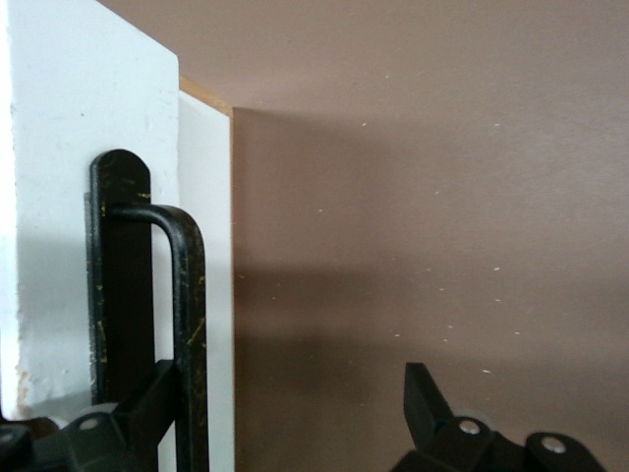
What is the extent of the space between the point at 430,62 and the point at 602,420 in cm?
25.8

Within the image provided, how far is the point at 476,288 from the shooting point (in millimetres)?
257

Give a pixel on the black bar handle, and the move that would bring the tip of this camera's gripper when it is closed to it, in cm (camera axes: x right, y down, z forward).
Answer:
(188, 295), offset (-3.6, -4.2, -2.8)

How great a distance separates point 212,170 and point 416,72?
0.158 metres

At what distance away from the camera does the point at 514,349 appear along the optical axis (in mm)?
252

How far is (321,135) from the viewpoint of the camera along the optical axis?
0.283 meters

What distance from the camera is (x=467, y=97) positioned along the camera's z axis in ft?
0.835

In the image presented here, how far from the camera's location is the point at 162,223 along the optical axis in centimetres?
14.0

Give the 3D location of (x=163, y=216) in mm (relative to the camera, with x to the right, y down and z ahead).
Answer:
(-57, -9, 141)

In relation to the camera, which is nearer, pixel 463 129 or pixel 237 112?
pixel 463 129

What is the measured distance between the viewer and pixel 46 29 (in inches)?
5.14

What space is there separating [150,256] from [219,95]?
0.188m

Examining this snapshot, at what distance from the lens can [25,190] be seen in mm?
123

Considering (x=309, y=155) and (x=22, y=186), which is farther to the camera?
(x=309, y=155)

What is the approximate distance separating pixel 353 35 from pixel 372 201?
0.121 m

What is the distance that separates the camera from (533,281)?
0.811 feet

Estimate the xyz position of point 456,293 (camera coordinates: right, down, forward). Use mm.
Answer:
(95, 37, 261)

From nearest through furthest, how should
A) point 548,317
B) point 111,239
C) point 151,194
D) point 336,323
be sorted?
point 111,239 < point 151,194 < point 548,317 < point 336,323
